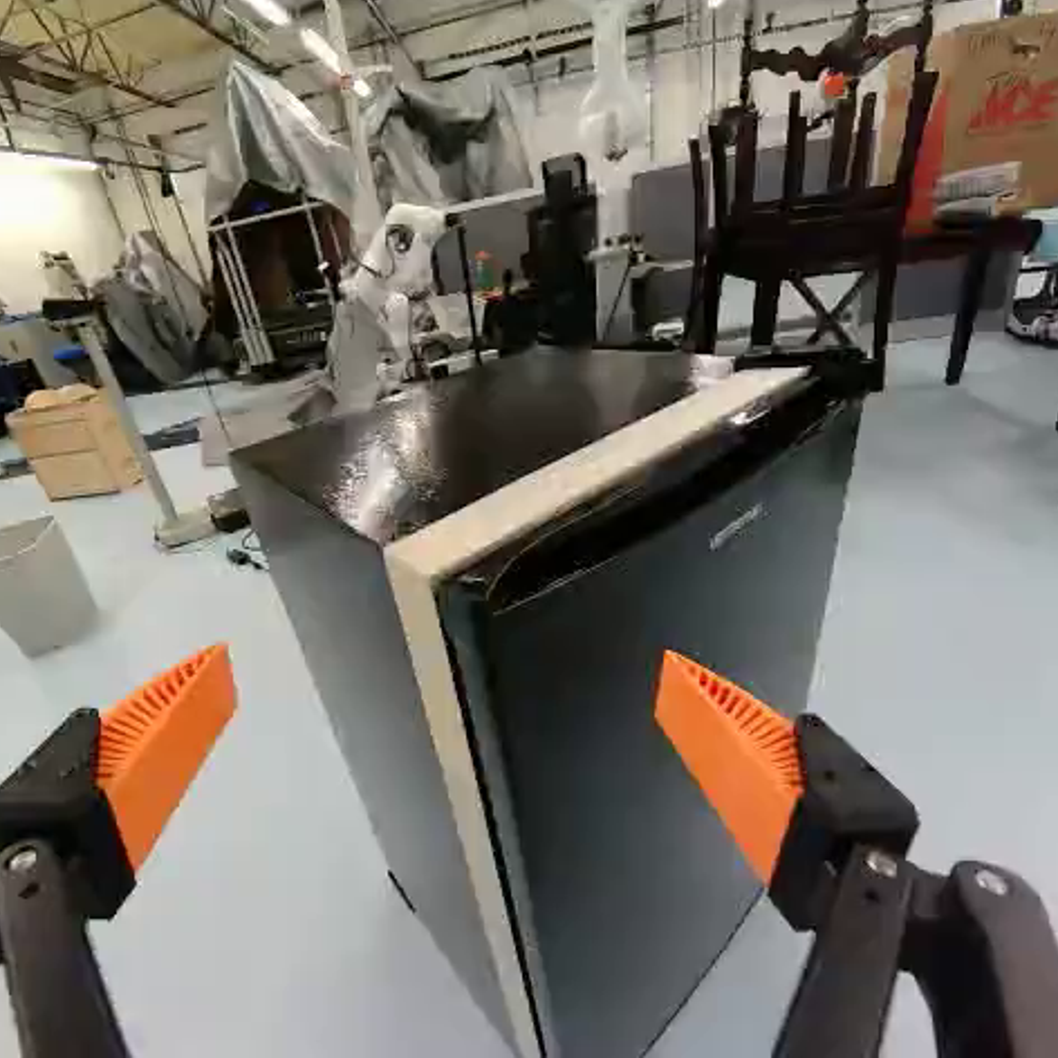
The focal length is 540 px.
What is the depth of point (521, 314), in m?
2.78
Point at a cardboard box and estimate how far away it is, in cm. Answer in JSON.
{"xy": [68, 435], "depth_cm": 290.8}
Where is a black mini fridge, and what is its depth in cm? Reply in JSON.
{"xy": [498, 543], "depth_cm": 29.8}
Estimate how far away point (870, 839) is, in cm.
11.1
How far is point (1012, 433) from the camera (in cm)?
200.7
